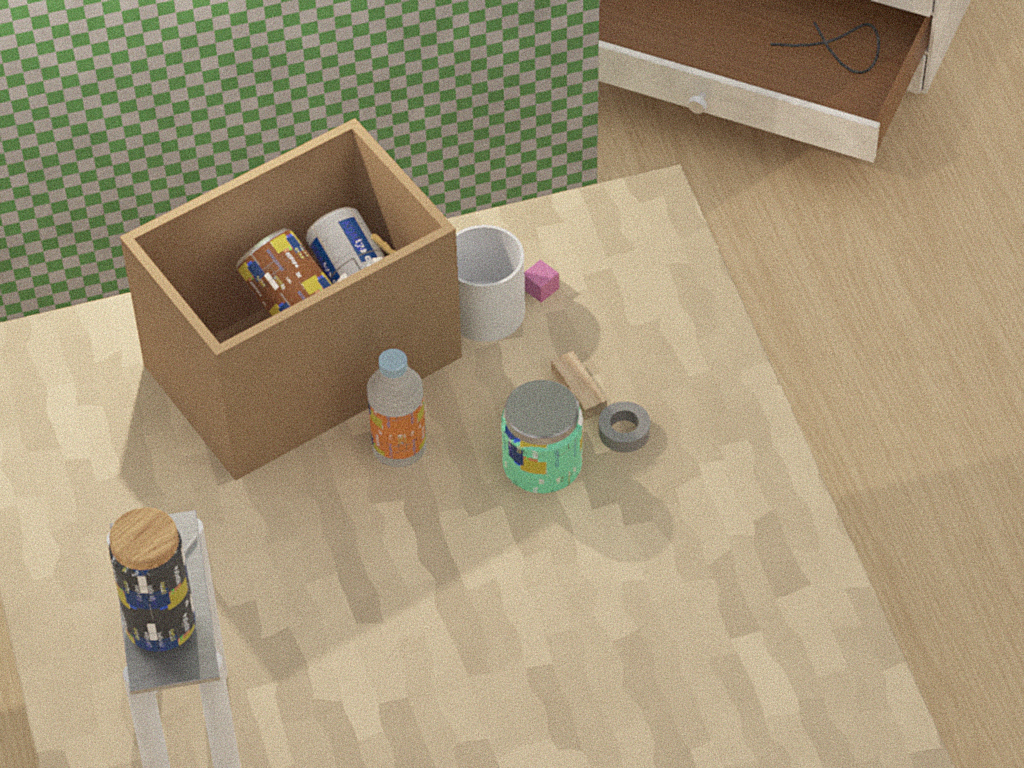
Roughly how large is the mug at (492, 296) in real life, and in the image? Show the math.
True size ≈ 13.1 cm
Edge pixels: (489, 225), (494, 340)
Size in the image = √((494 - 489)² + (340 - 225)²) = 115 px
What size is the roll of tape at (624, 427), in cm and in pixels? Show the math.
True size ≈ 5.5 cm
Edge pixels: (599, 427), (649, 427)
Size in the image = 649 - 599 = 50 px
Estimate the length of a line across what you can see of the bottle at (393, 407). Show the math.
True size ≈ 5.8 cm
Edge pixels: (369, 409), (423, 406)
Size in the image = √((423 - 369)² + (409 - 406)²) = 54 px
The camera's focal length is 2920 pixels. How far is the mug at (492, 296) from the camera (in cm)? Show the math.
Depth = focal length · true size / size in the image = 2920 · 13.1 / 115 = 332.6 cm
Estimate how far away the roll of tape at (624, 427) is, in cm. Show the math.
Depth = focal length · true size / size in the image = 2920 · 5.5 / 50 = 321.2 cm
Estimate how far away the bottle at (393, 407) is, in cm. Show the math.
Depth = focal length · true size / size in the image = 2920 · 5.8 / 54 = 313.6 cm
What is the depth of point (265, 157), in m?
3.780
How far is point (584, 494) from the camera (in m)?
3.181
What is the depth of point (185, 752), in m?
2.987
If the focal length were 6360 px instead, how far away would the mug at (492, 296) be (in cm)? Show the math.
Depth = focal length · true size / size in the image = 6360 · 13.1 / 115 = 724.5 cm
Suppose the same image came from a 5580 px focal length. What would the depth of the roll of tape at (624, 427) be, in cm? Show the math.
Depth = focal length · true size / size in the image = 5580 · 5.5 / 50 = 613.8 cm
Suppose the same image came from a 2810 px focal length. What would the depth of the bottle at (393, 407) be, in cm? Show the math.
Depth = focal length · true size / size in the image = 2810 · 5.8 / 54 = 301.8 cm
